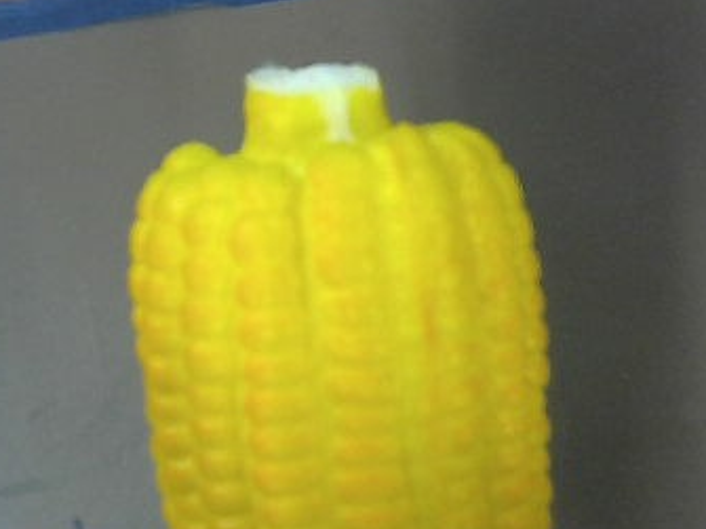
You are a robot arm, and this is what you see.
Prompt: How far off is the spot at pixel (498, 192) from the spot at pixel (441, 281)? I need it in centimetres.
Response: 1.6 centimetres

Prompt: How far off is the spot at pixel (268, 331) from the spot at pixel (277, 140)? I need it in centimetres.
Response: 2.6 centimetres

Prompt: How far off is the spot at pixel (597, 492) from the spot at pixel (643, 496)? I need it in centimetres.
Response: 1.2 centimetres

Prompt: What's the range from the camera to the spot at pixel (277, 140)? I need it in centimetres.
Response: 13.0 centimetres

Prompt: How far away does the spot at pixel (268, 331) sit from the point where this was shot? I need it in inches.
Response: 4.8 inches

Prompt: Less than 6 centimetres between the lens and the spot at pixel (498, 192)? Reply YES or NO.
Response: NO

